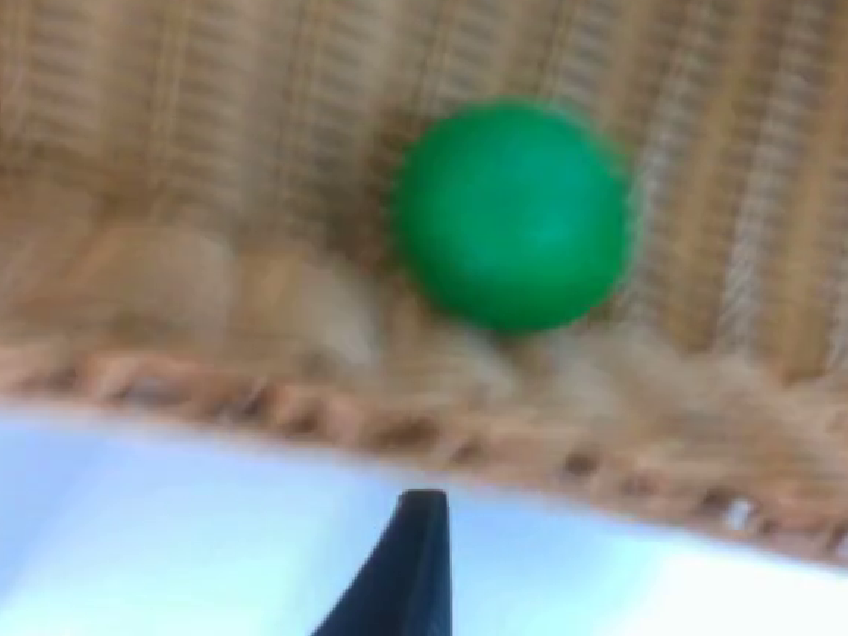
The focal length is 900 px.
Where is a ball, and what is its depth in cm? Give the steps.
Position in the image: (509, 215)
Edge pixels: (390, 217), (633, 217)
Size in the image = 633 - 390 = 243 px
Actual size ~ 4.4 cm
Depth = focal length * actual size / size in the image = 900 * 4.4 / 243 = 16.3 cm
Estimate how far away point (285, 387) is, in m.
0.130
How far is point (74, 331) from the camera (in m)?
0.125
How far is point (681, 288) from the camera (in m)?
0.194
